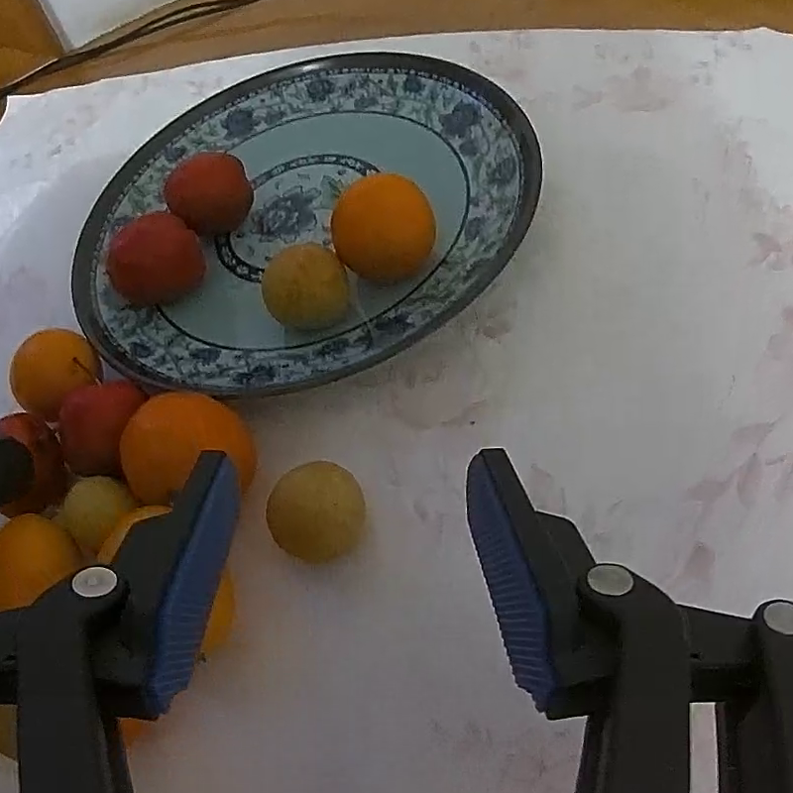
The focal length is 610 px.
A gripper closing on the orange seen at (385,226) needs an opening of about 3.0 centimetres.
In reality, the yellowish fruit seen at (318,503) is 2.3 centimetres wide.
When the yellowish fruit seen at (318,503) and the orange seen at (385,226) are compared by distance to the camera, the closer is the yellowish fruit.
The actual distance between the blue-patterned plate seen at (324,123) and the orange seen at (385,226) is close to 10.0 centimetres.
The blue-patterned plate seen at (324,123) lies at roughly 25.2 centimetres from the camera.
